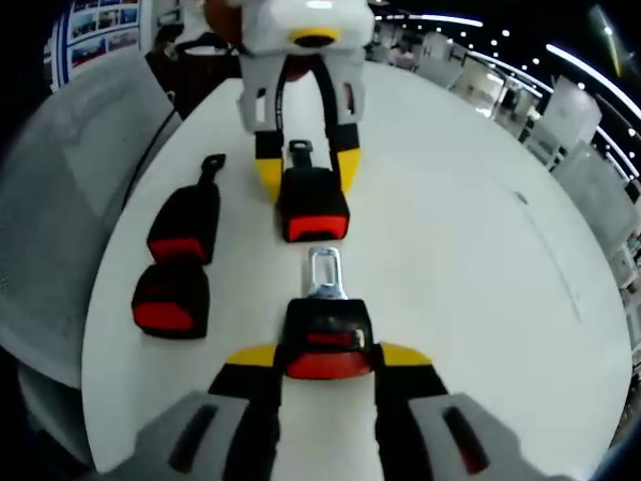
### Tell me the distance between the camera and point <376, 249>. I need it in inches. Digits only.
7.3

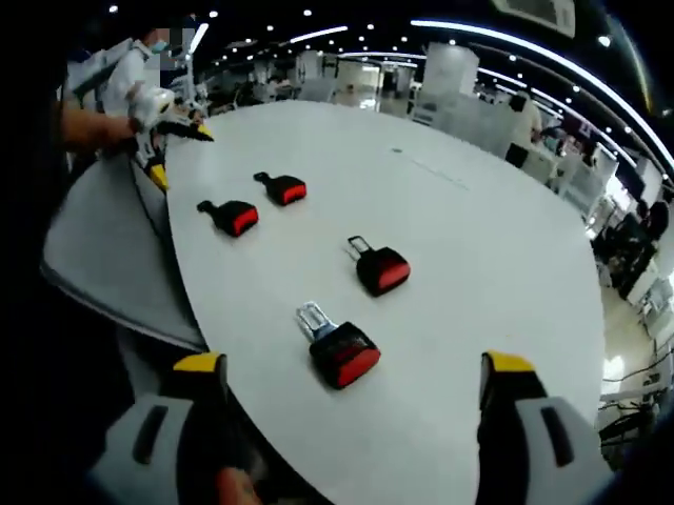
### Tell me the distance between the camera and point <350, 254>. I need it in inches. Digits only.
11.6

